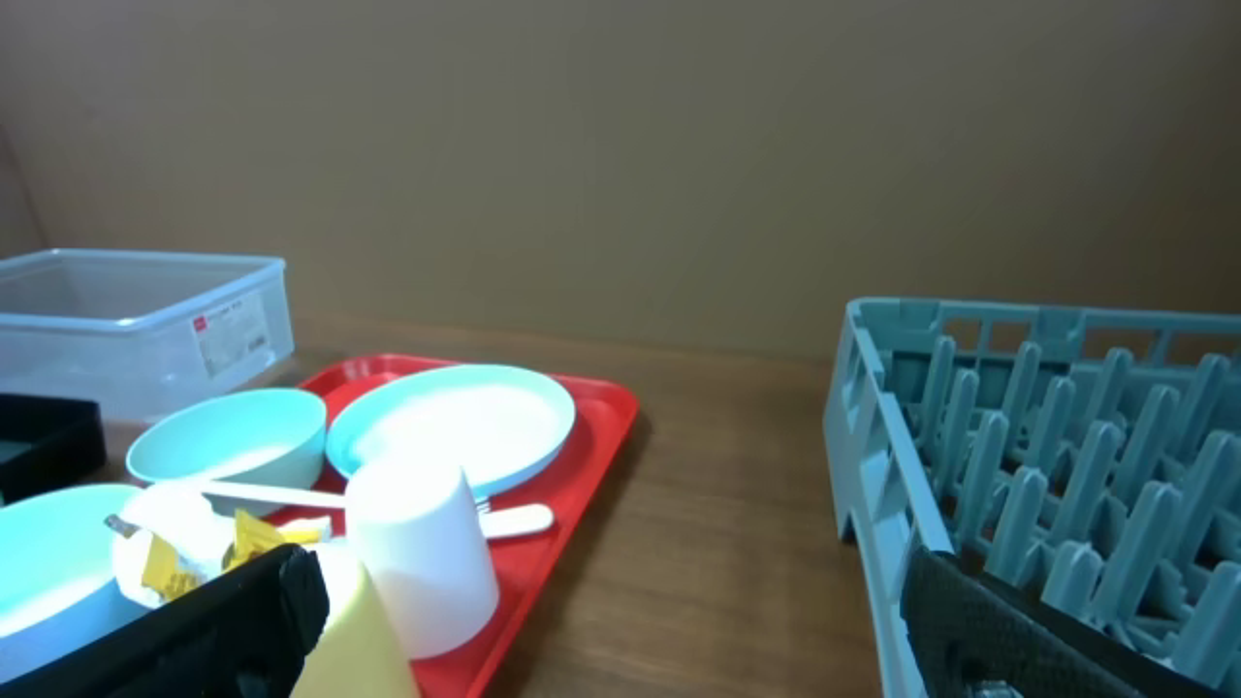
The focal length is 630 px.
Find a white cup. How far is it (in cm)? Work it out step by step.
Location: (412, 514)
Opposite edges: (392, 457), (449, 651)
Span in pixels = sqrt((449 - 392)^2 + (651 - 457)^2) = 202 px
True span: about 9.9 cm
Distance = focal length * true span / span in pixels = 630 * 9.9 / 202 = 30.9 cm
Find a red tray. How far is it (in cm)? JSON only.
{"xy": [602, 437], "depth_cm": 49.2}
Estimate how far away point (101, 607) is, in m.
0.30
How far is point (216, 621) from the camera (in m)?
0.07
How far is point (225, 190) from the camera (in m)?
0.74
